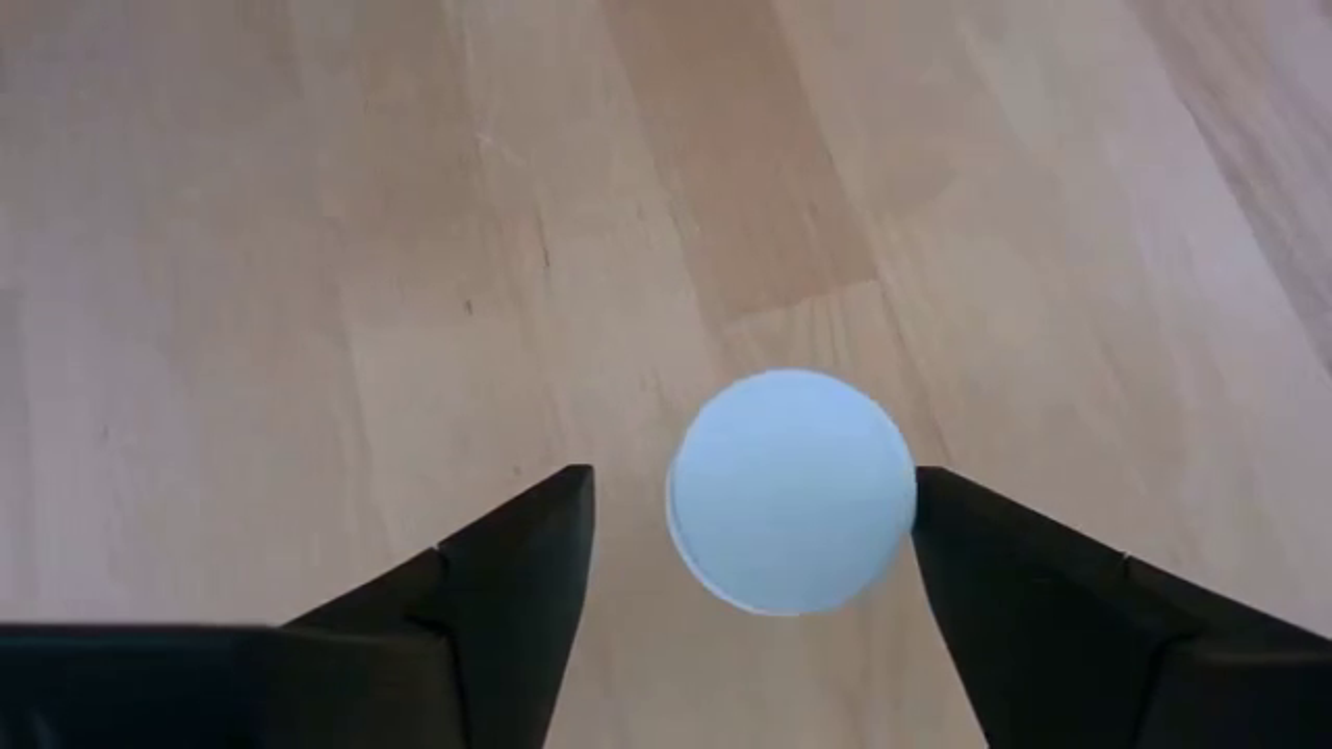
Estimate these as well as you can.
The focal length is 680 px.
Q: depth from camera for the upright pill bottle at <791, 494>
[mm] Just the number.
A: 99
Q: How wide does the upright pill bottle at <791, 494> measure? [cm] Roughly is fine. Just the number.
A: 3
